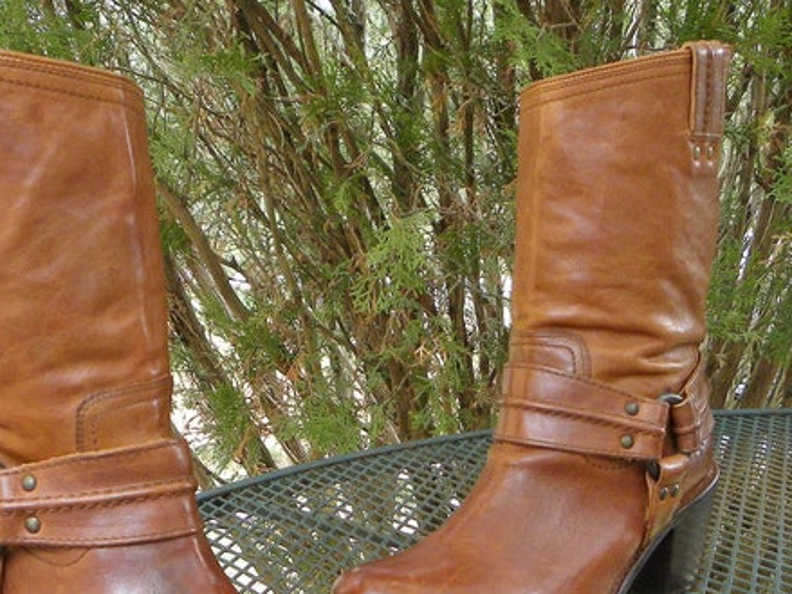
Check whether the distance from the camera to the ankle harness strap located at (599,416) exceeds 30 cm. (yes/no)
Yes.

what depth is the leather pull loop located at (706,103) at
Answer in a sentence.
The leather pull loop located at (706,103) lies at roughly 64.4 cm from the camera.

Is point (76,394) farther from the camera than point (305,547), or is it the other way around? Answer in a sentence.
Comparing point (76,394) with point (305,547), the object at greater depth is point (305,547).

Find out if point (695,159) is farther than 30 cm from the camera
(yes/no)
Yes.

Is point (576,508) less than 130 cm out from the lens? (yes/no)
Yes.

Can you measure the leather pull loop located at (706,103) to the ankle harness strap located at (599,416)? Answer in a sentence.
distance from the leather pull loop located at (706,103) to the ankle harness strap located at (599,416) is roughly 16.9 cm

